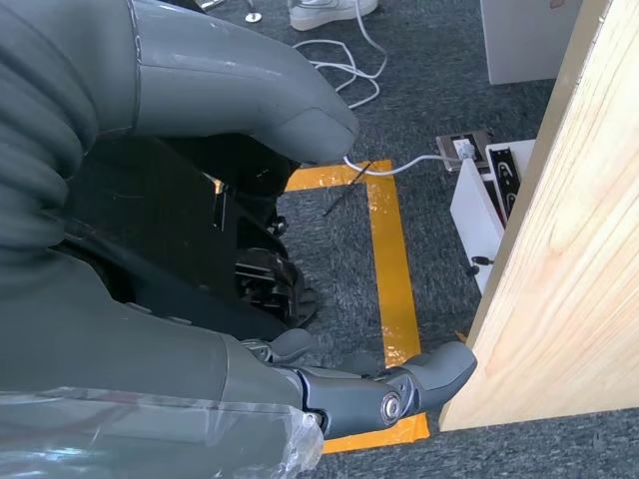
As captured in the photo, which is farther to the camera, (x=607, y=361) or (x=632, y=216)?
(x=607, y=361)

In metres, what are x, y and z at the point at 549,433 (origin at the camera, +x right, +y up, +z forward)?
(0.331, -0.280, 0.584)

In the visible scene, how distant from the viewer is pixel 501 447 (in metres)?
0.585

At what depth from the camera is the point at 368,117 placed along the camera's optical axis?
0.987 metres

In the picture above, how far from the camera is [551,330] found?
33.2 cm

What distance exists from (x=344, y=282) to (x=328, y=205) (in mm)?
178

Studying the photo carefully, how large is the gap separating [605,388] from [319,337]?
41.8 cm

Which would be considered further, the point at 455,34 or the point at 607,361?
the point at 455,34

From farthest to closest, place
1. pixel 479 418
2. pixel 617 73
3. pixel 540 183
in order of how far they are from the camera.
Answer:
1. pixel 479 418
2. pixel 540 183
3. pixel 617 73

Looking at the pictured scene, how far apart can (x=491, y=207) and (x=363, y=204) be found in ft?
0.885

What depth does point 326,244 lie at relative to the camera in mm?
814

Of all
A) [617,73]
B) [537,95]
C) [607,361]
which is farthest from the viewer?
[537,95]

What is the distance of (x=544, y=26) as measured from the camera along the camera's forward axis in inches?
34.64

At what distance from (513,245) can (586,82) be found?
104 millimetres

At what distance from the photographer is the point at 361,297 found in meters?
0.745

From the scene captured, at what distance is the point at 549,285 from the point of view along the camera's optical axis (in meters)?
0.271

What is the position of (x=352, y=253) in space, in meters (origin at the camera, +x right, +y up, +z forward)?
(0.064, -0.027, 0.795)

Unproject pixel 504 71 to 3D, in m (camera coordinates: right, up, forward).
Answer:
(0.434, 0.394, 0.972)

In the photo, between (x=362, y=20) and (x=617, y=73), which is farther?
(x=362, y=20)

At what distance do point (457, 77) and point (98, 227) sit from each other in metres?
1.003

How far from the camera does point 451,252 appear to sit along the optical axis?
76.6 centimetres

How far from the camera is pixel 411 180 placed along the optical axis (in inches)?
34.17

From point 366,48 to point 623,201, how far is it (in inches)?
41.00
